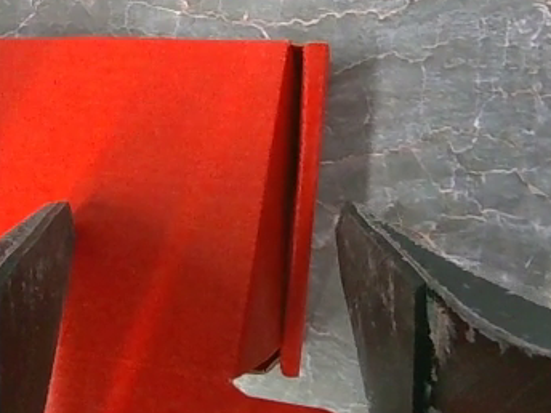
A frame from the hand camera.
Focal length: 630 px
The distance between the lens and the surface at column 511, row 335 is 0.079 m.
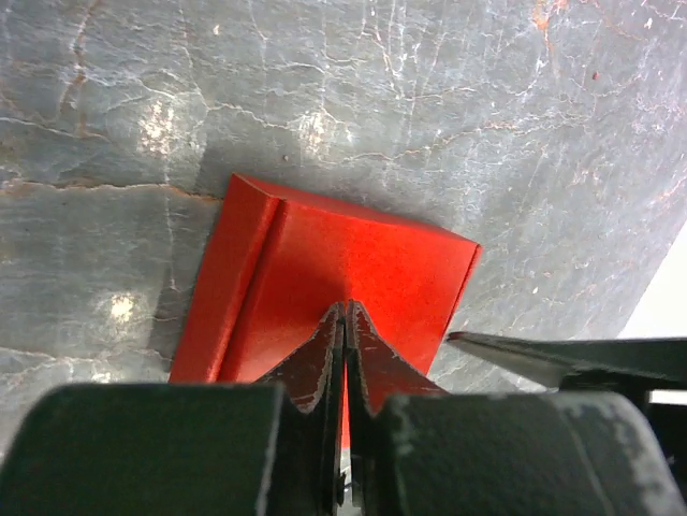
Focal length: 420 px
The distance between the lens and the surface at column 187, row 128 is 0.120 m.
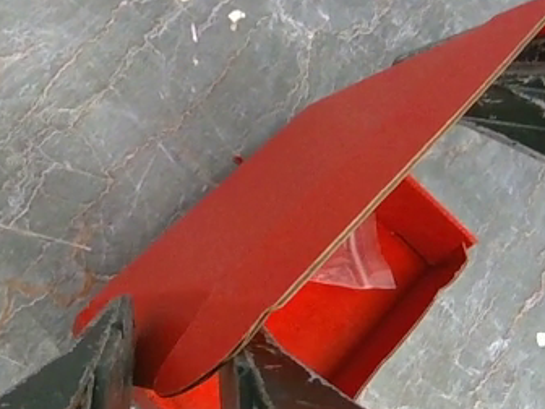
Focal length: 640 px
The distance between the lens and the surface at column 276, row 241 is 0.146 m.
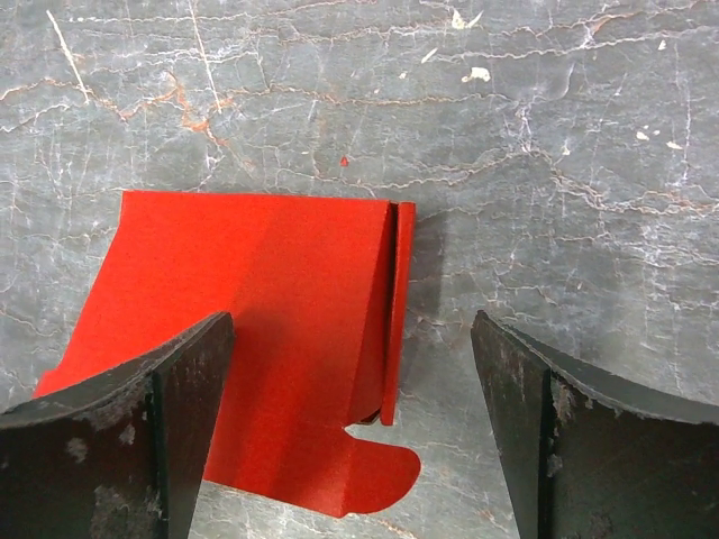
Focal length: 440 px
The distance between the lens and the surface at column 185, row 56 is 0.222 m.
